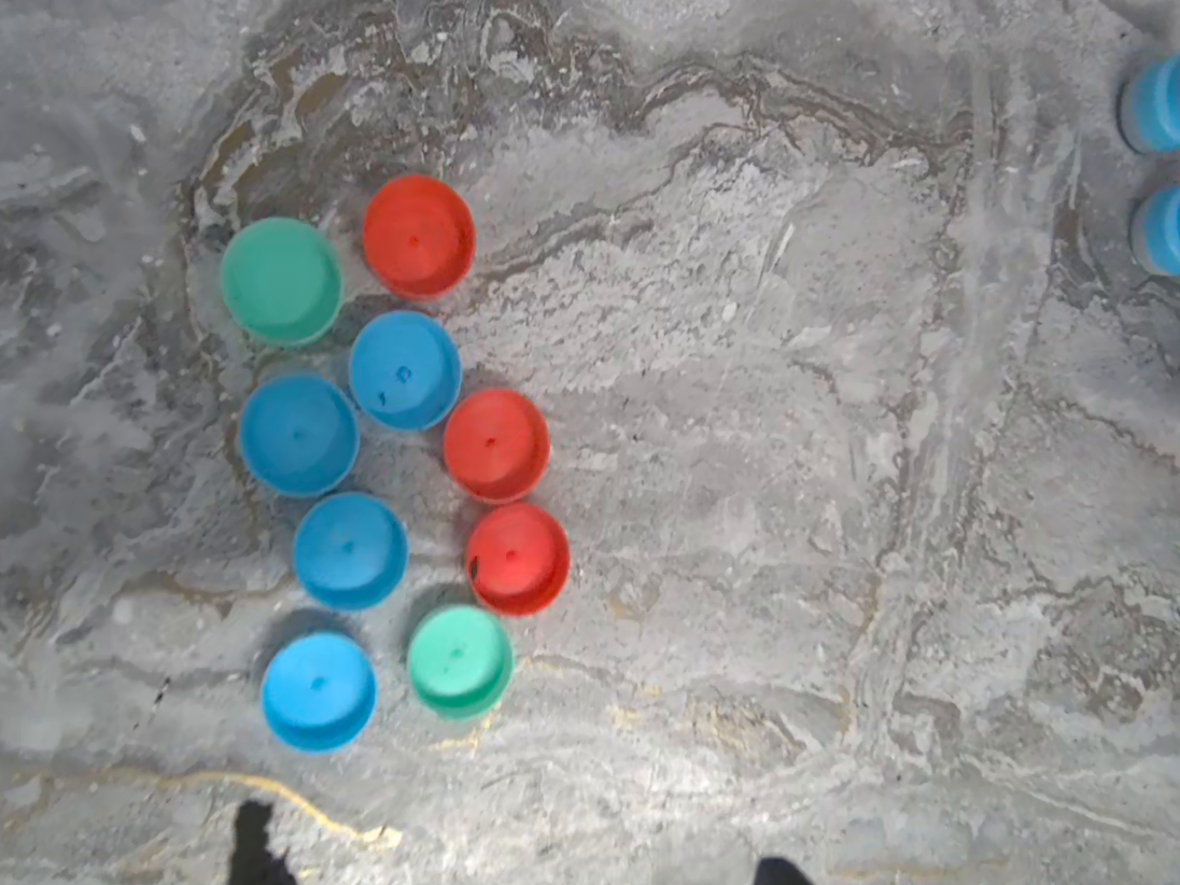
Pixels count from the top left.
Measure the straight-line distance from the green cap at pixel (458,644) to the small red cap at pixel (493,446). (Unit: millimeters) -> around 47 mm
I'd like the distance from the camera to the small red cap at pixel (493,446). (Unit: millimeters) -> around 181 mm
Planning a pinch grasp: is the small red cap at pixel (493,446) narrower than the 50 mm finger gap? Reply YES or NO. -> YES
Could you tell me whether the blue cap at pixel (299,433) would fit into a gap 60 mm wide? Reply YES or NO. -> YES
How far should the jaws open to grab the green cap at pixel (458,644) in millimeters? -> around 26 mm
